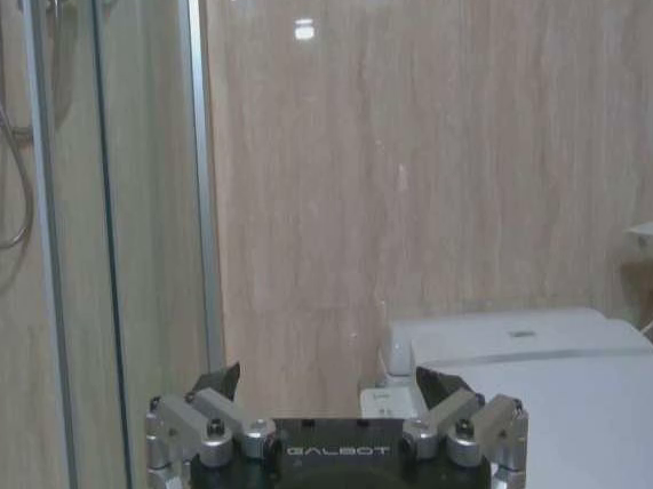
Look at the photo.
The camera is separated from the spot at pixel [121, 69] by 50.9 cm.
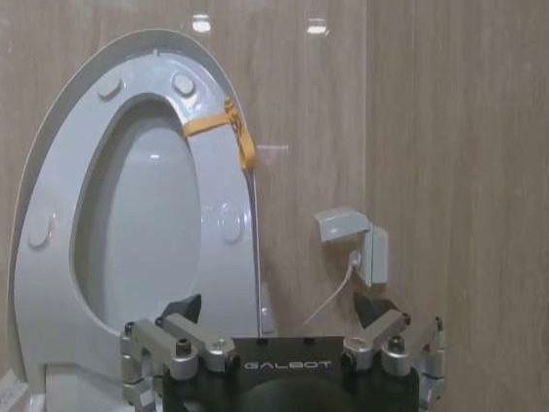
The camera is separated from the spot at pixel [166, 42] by 58.3 cm.
